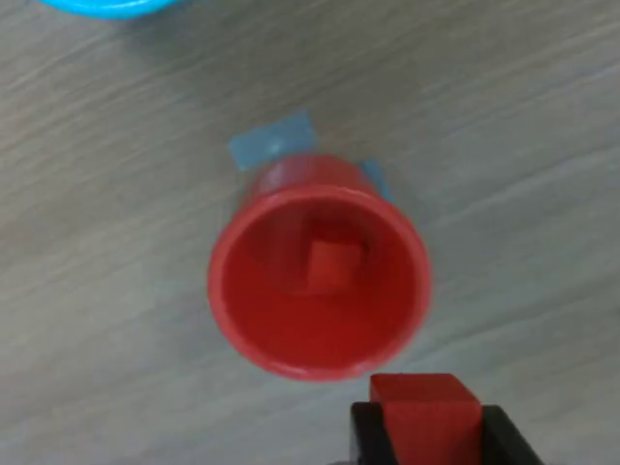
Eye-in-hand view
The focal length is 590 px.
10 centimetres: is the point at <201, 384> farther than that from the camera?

Yes.

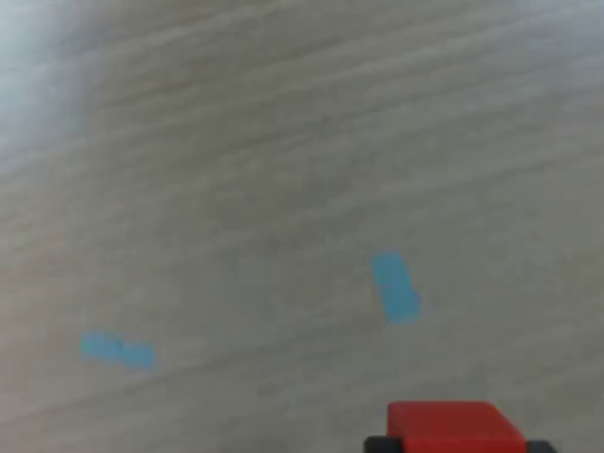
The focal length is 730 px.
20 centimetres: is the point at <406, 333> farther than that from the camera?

Yes.

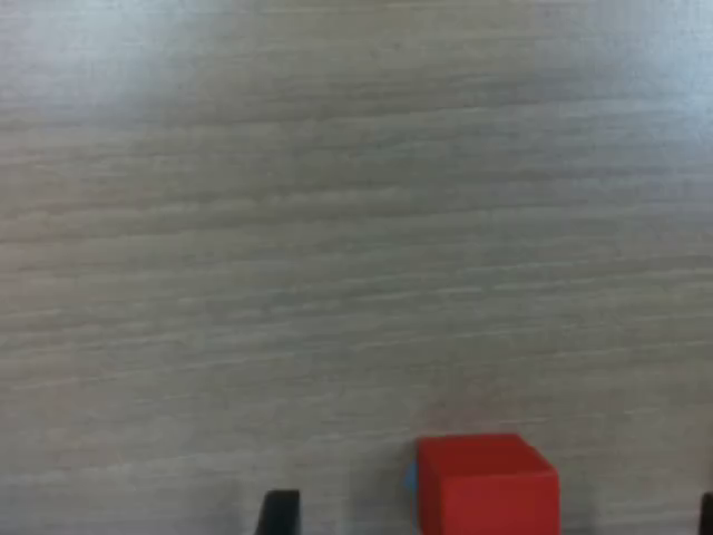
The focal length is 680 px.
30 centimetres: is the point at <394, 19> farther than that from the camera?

No.

